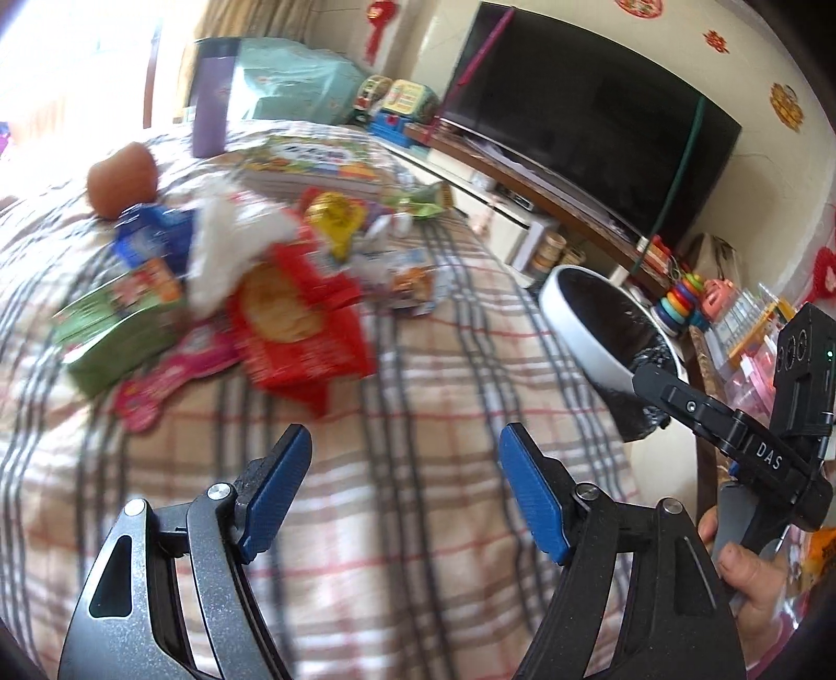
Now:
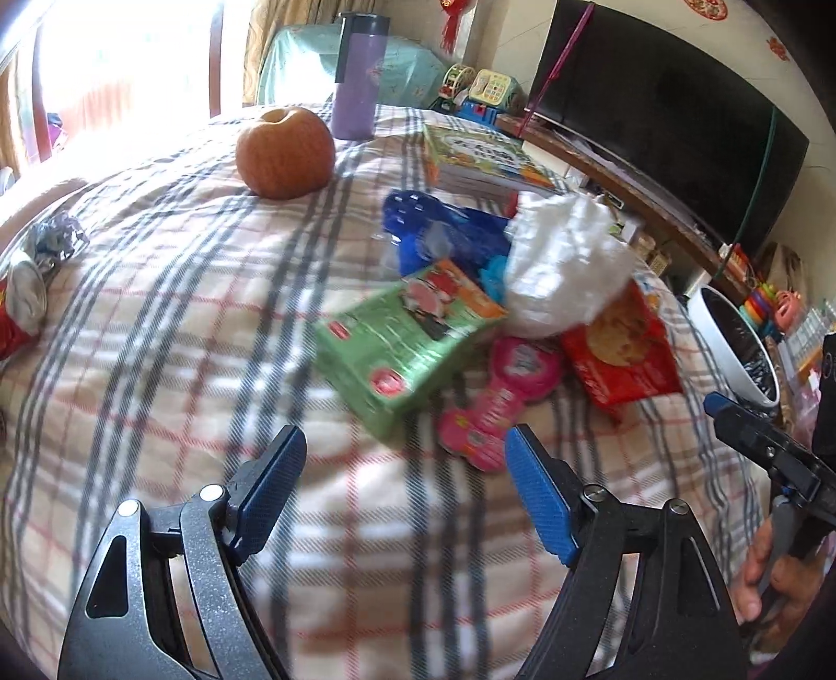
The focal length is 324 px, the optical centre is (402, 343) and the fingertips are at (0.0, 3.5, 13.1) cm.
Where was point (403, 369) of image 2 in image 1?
[83, 343]
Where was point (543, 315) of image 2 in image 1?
[200, 295]
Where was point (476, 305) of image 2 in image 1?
[162, 292]
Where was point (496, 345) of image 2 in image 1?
[181, 327]
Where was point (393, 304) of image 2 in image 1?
[99, 298]
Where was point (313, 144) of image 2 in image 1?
[135, 170]
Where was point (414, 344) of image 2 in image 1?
[101, 326]
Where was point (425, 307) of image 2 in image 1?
[122, 298]
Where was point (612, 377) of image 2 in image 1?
[276, 353]
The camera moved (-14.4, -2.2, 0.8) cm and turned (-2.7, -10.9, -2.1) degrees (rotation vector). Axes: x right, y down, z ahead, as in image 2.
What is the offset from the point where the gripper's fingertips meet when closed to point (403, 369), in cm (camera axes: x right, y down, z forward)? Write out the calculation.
In image 1: (83, 343)
Lens distortion: too large to triangulate
Depth by eye ≈ 12.8 cm
Right of the camera = (x − centre x) × depth ÷ focal length = (403 − 402) × 12.8 ÷ 324 = 0.0 cm
Down from the camera = (y − centre y) × depth ÷ focal length = (369 − 343) × 12.8 ÷ 324 = 1.0 cm
Offset = (right, down, depth) − fingertips = (0.0, 1.0, 12.8) − (0.0, 3.5, 13.1) = (0.0, -2.5, -0.3) cm
Would the fingertips close on that exact spot? no
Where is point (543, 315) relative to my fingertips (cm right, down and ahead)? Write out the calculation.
In image 1: (200, 295)
Lens distortion: too large to triangulate
Depth by eye ≈ 15.0 cm
Right of the camera ≈ 7.0 cm
Down from the camera ≈ -1.4 cm
Offset = (right, down, depth) − fingertips = (7.0, -1.4, 15.0) − (0.0, 3.5, 13.1) = (7.0, -4.9, 1.9) cm
Would the fingertips close on that exact spot? no
